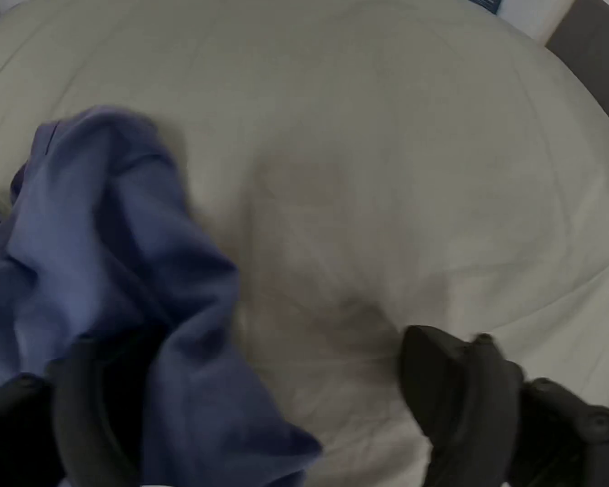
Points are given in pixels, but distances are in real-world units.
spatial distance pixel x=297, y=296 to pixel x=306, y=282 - 0.3 in
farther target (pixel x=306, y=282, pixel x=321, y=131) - pixel x=321, y=131
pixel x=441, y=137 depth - 5.5 in
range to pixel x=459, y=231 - 4.8 in
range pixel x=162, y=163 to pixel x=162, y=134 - 1.1 in
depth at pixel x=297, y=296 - 4.0 in
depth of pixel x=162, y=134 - 4.5 in
